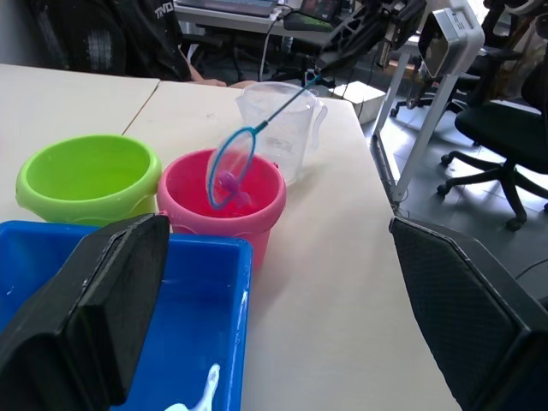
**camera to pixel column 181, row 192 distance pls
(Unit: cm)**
Maybe 30.3 cm.

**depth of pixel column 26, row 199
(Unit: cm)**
Estimated at 25.0 cm.

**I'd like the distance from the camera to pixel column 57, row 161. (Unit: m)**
Estimated at 0.304 m.

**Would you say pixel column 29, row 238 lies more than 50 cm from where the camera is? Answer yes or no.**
no

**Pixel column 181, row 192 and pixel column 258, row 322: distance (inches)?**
That's roughly 5.2 in.

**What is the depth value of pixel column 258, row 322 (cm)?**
Close to 28.4 cm.

